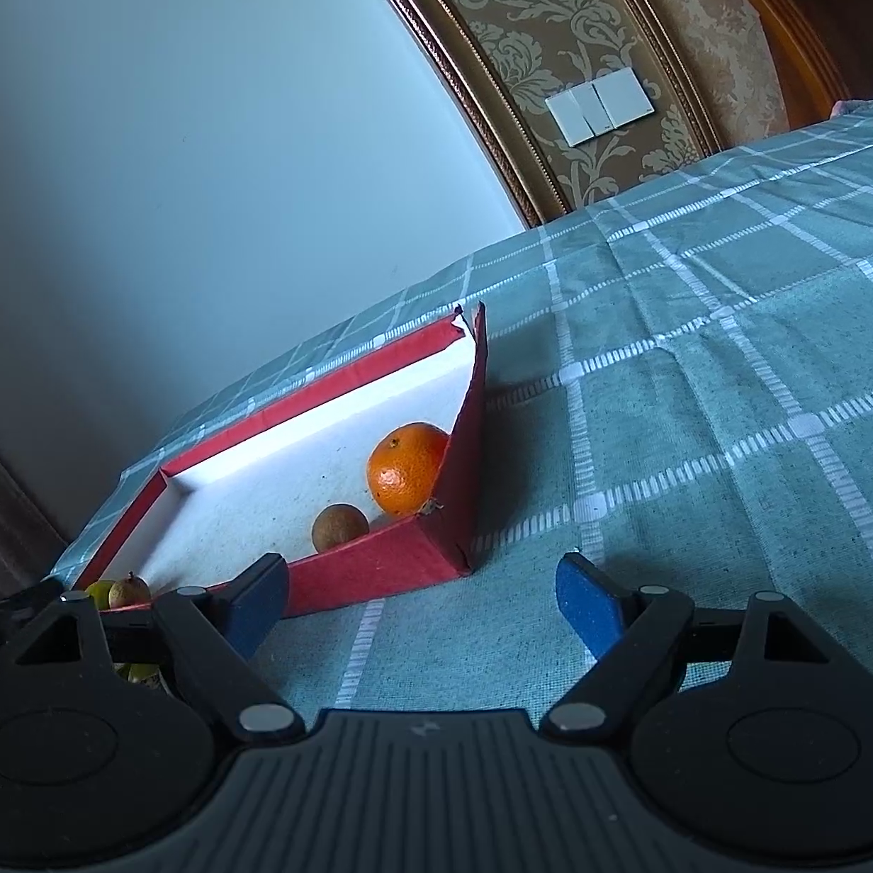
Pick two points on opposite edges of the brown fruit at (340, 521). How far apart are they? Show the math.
Real size ≈ 2.6 cm
Endpoints: (311, 534), (363, 513)
Size in the image = √((363 − 311)² + (534 − 513)²) = 56 px
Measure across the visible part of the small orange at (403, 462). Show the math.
Real size ≈ 4.1 cm
Endpoints: (387, 513), (417, 422)
Size in the image = √((417 − 387)² + (513 − 422)²) = 96 px
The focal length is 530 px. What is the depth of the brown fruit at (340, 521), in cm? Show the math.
Distance from the camera = focal length × real size ÷ size in the image = 530 × 2.6 ÷ 56 = 24.6 cm
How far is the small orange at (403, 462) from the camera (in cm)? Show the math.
Distance from the camera = focal length × real size ÷ size in the image = 530 × 4.1 ÷ 96 = 22.6 cm
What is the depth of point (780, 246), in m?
0.26
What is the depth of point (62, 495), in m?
1.03
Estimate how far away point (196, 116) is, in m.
0.74
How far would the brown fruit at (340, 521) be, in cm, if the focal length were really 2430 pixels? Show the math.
Distance from the camera = focal length × real size ÷ size in the image = 2430 × 2.6 ÷ 56 = 112.8 cm
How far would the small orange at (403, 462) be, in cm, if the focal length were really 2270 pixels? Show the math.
Distance from the camera = focal length × real size ÷ size in the image = 2270 × 4.1 ÷ 96 = 96.9 cm
